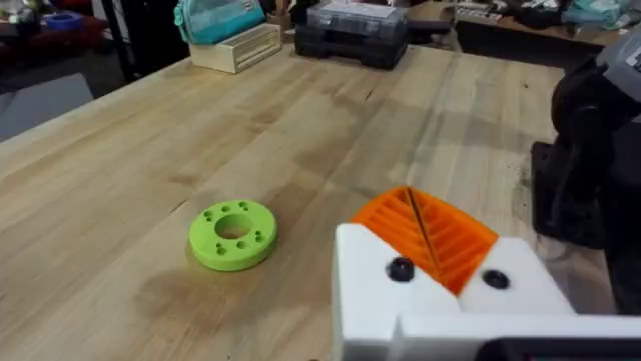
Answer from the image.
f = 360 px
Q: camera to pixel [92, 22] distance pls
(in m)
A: Pixel [92, 22] sits about 1.376 m away.
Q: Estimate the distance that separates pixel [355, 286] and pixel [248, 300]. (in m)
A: Roughly 0.247 m.
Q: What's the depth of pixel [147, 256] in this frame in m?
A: Approximately 0.365 m.
